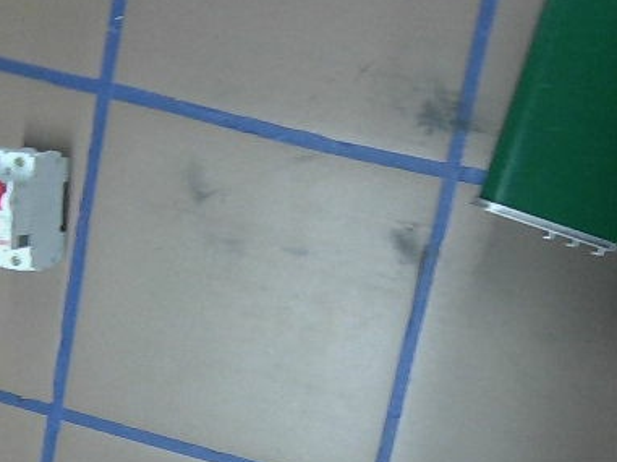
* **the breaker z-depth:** 491 millimetres
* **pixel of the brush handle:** not found
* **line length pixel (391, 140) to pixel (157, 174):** 162 millimetres
